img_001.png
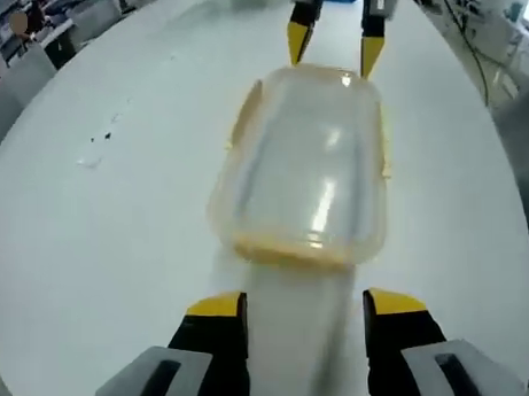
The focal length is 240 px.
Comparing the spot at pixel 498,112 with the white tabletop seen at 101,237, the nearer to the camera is the white tabletop seen at 101,237.
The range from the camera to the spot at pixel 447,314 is 153 millimeters.
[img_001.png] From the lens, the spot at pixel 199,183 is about 246 millimeters away.
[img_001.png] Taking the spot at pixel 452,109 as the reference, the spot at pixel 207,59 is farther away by 100 millimeters.
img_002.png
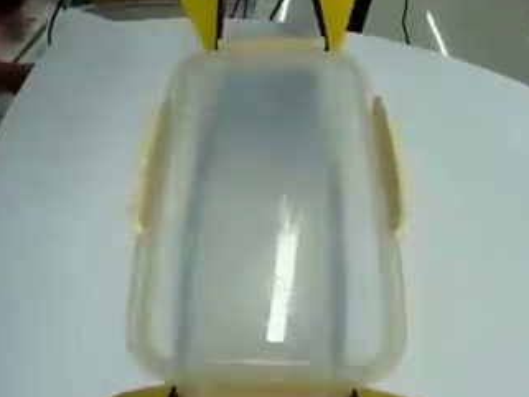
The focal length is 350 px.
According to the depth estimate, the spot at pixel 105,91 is 312 millimeters from the camera.
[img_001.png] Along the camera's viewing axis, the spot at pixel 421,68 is 337 millimeters out.
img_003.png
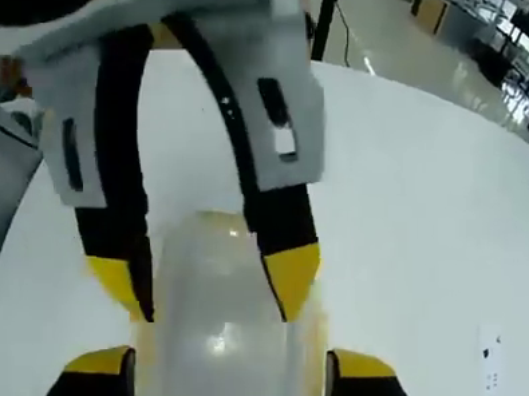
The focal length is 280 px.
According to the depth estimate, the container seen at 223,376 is 195 millimeters from the camera.
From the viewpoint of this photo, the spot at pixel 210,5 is 59 millimeters away.
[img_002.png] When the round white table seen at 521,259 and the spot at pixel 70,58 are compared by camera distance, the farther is the spot at pixel 70,58.
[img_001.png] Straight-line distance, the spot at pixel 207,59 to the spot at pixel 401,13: 658 millimeters.
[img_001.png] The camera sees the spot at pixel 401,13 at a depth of 522 millimeters.
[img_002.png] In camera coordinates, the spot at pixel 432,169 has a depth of 289 millimeters.
